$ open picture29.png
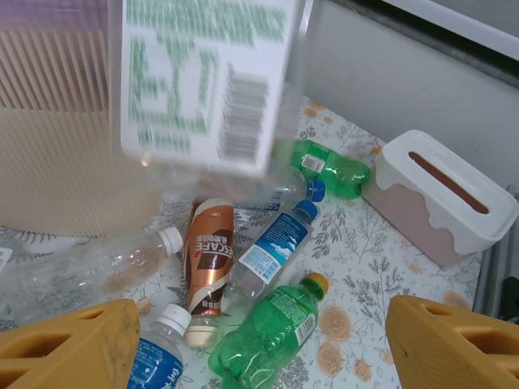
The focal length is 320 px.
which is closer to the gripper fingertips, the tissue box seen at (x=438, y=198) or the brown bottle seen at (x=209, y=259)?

the brown bottle

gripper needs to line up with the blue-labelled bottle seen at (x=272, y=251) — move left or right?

right

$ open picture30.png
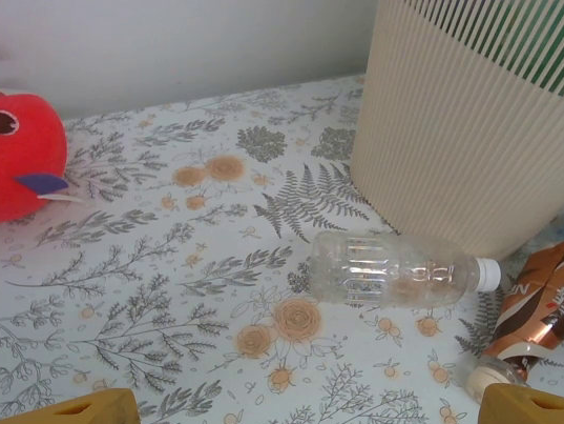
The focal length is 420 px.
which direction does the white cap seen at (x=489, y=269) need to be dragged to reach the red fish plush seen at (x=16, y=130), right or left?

left

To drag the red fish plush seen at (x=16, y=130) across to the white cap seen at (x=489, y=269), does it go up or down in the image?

down

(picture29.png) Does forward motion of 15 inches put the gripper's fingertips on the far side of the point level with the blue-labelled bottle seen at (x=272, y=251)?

yes

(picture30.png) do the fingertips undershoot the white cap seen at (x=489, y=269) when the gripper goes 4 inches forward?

yes

